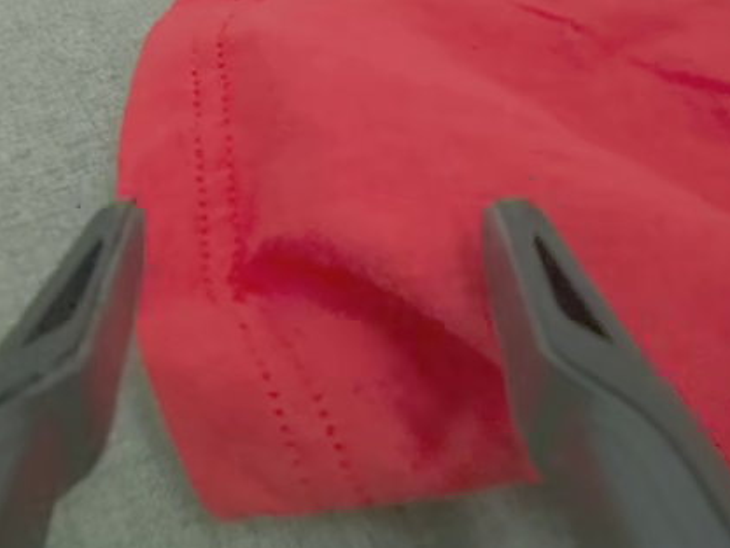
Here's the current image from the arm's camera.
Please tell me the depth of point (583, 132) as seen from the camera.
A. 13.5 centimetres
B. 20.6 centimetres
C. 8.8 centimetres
A
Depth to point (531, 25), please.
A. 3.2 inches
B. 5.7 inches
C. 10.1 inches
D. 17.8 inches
B
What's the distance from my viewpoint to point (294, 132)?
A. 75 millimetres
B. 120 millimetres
B
